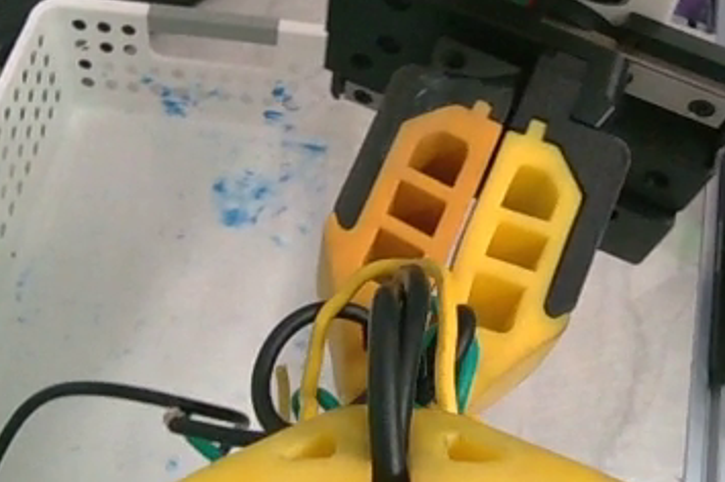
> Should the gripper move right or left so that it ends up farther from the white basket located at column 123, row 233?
Right.
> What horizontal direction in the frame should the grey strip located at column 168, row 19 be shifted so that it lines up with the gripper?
Right.
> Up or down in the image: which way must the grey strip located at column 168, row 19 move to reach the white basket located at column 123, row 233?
Down.
